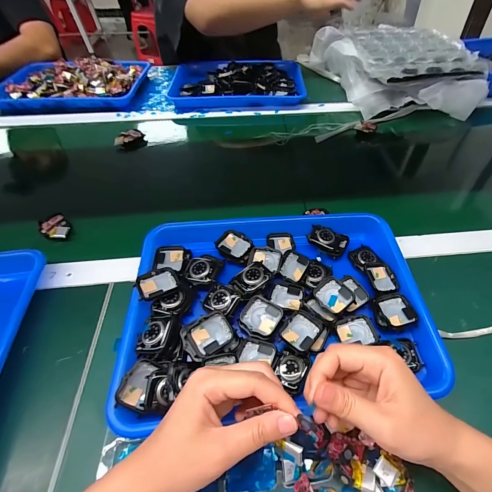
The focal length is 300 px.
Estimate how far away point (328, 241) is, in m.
0.397
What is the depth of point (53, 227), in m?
0.440
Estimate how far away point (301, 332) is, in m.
0.315
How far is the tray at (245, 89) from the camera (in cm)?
74.6
